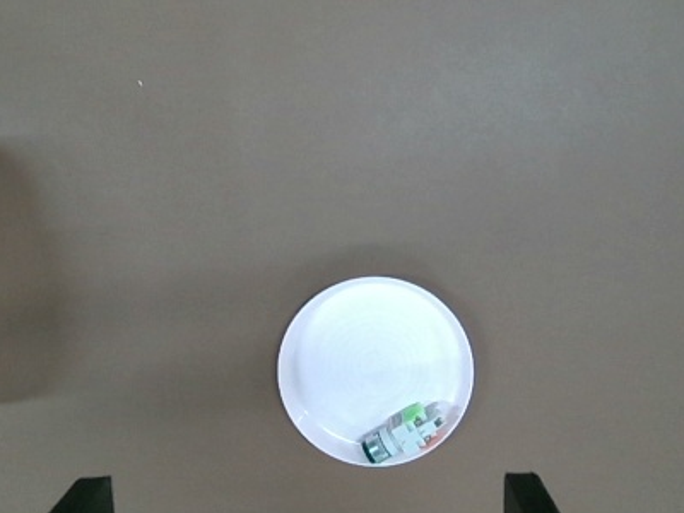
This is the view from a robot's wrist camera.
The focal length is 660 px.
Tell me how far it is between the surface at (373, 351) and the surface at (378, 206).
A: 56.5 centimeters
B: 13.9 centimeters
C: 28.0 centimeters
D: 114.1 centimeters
B

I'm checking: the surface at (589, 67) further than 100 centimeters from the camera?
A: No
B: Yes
A

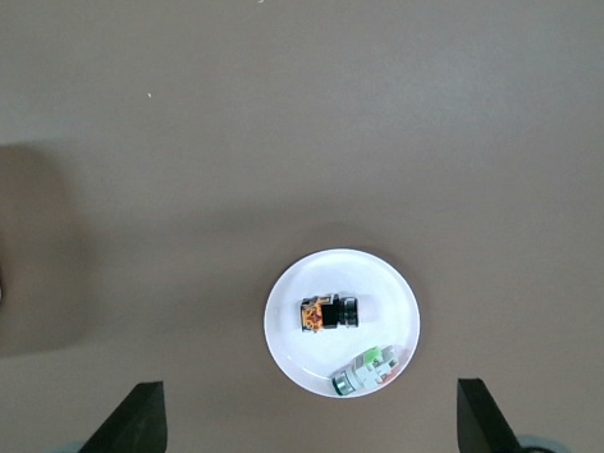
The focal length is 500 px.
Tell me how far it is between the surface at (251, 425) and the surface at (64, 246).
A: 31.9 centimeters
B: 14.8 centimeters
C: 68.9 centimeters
A

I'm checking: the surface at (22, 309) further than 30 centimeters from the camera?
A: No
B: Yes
B

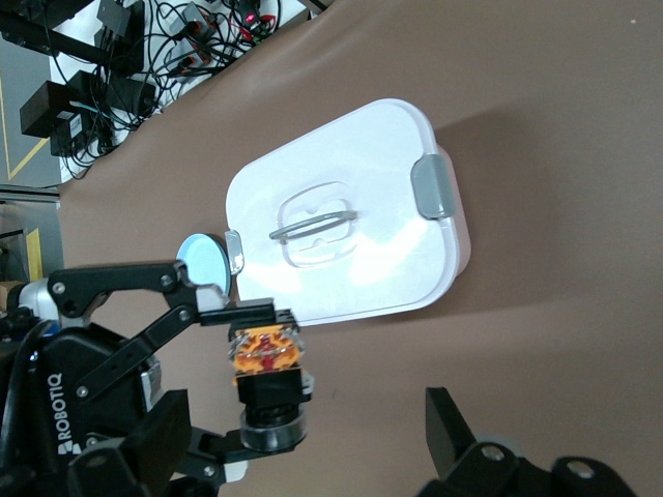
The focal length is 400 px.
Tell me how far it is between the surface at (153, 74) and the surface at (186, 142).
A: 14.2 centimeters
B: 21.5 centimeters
B

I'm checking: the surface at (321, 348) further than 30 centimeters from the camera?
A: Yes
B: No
A

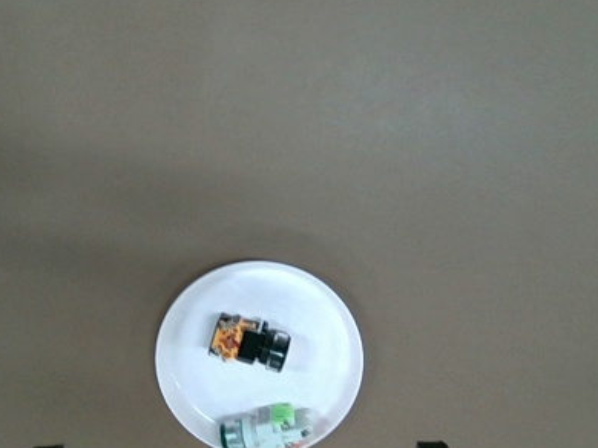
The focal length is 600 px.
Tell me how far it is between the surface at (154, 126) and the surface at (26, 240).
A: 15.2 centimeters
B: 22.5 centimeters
A

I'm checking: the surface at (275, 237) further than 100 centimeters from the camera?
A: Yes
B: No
B

